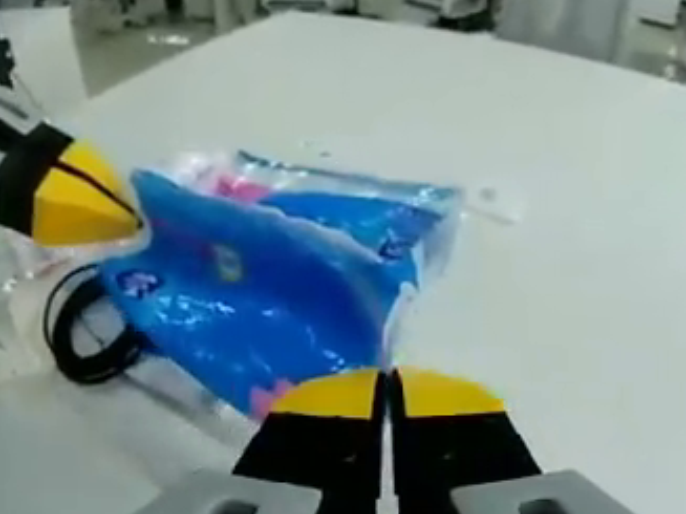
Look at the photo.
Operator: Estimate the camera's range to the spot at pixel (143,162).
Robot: 52.6 centimeters
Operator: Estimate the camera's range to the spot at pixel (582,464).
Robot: 24.3 centimeters
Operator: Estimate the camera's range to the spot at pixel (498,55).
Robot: 77.3 centimeters
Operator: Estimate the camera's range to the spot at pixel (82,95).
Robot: 184.2 centimeters
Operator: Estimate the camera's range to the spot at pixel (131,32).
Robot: 377.7 centimeters
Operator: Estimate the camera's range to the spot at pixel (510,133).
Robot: 54.4 centimeters
